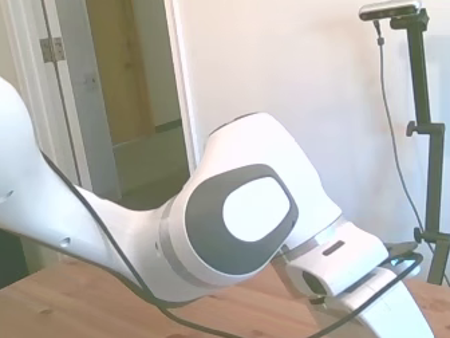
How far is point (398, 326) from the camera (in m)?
0.411
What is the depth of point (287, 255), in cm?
47.8
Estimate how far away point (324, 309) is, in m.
0.541
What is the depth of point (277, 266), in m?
0.493
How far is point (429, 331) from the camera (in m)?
0.413
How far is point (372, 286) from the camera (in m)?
0.425
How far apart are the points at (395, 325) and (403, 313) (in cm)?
1.2
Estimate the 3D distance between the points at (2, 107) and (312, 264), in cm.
28.0
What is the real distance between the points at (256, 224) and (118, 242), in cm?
14.7
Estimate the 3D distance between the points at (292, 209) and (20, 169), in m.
0.220
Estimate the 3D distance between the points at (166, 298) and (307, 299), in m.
0.170
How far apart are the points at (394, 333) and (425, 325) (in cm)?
2.7
